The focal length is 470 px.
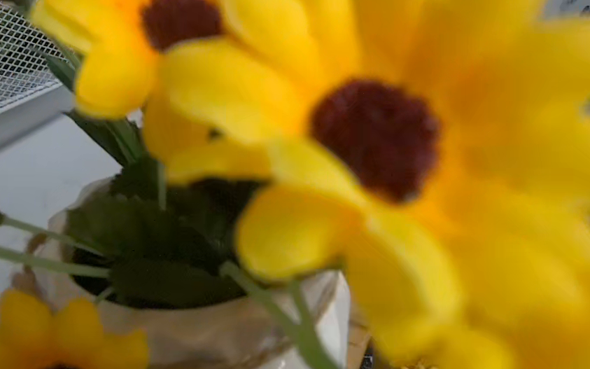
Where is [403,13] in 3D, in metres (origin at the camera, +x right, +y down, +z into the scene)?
(0.010, -0.016, 0.050)

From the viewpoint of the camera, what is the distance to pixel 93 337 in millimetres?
69

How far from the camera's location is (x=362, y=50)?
5.1 cm

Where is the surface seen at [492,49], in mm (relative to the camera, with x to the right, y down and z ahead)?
(18, -12, 48)

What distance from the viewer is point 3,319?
66 mm

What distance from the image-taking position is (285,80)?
1.85 inches

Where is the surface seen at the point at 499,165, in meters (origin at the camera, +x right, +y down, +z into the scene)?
(0.018, -0.002, 0.047)

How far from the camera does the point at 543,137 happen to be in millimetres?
47

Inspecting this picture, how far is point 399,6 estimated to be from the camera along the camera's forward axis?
0.050 metres

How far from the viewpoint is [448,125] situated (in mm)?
49

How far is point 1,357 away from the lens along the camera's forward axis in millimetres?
67

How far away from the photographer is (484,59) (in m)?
0.049
